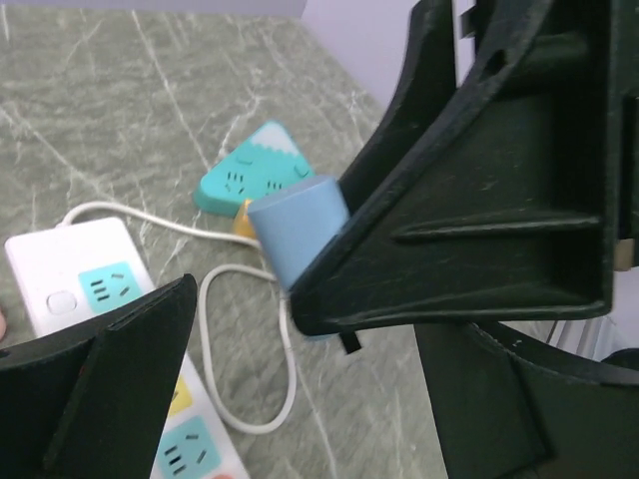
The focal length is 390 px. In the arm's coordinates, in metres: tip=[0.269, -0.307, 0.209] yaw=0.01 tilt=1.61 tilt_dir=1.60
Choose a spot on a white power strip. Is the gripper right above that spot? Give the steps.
White power strip: pixel (76, 271)
Where the gripper would land: (302, 288)
Error right in the picture ~ -0.106 m
Error up in the picture ~ 0.078 m
Picture right, in the arm's axes = (cos(yaw), sin(yaw)) = (cos(0.01), sin(0.01)) = (1.000, 0.010)
Picture up, in the arm's axes = (-sin(yaw), cos(yaw)) = (-0.010, 1.000)
Move = error right * picture right + error up * picture up = -0.106 * (1.000, 0.010) + 0.078 * (-0.010, 1.000) = (-0.107, 0.077) m
New position = tip + move = (0.269, -0.307) + (-0.107, 0.077) = (0.162, -0.230) m
Length of the move = sqrt((-0.107)**2 + 0.077**2) = 0.132 m
Lined up (within 0.02 m)? 0.132 >= 0.02, so no
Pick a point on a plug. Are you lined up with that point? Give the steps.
Plug: pixel (267, 164)
Where the gripper would land: (302, 288)
Error right in the picture ~ 0.013 m (measured in the arm's xy plane; from this camera angle, the point appears left of the landing spot)
Error up in the picture ~ 0.251 m
Picture right, in the arm's axes = (cos(yaw), sin(yaw)) = (cos(0.01), sin(0.01)) = (1.000, 0.010)
Picture up, in the arm's axes = (-sin(yaw), cos(yaw)) = (-0.010, 1.000)
Move = error right * picture right + error up * picture up = 0.013 * (1.000, 0.010) + 0.251 * (-0.010, 1.000) = (0.010, 0.251) m
New position = tip + move = (0.269, -0.307) + (0.010, 0.251) = (0.279, -0.056) m
Length of the move = sqrt(0.010**2 + 0.251**2) = 0.251 m
Lined up (within 0.02 m)? 0.251 >= 0.02, so no
